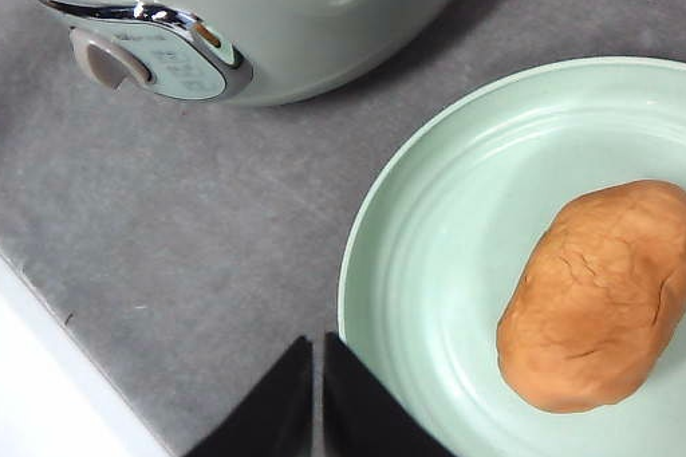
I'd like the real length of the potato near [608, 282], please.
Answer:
8.9cm
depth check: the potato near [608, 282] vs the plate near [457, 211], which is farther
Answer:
The plate
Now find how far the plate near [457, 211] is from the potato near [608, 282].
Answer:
9.0cm
